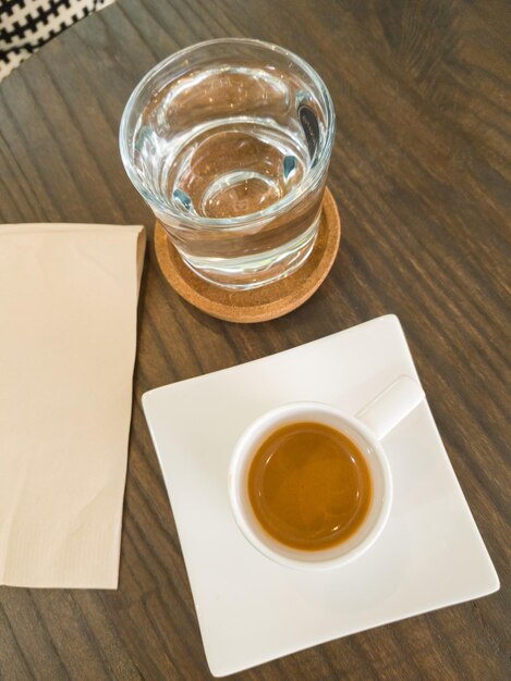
Question: what depth is the glass rim seen at (256, 214) at
(Unit: inches)
Answer: 14.3

Question: Of the two, the white square saucer seen at (270, 590) and the glass of water seen at (231, 158), which one is farther back?
Answer: glass of water

Question: how far is it the white espresso cup seen at (366, 445) to the glass of water seen at (231, 158)
(Unit: inches)
Answer: 6.0

Question: Is the espresso coffee seen at (309, 486) at less than 25 inches from the camera?
Answer: Yes

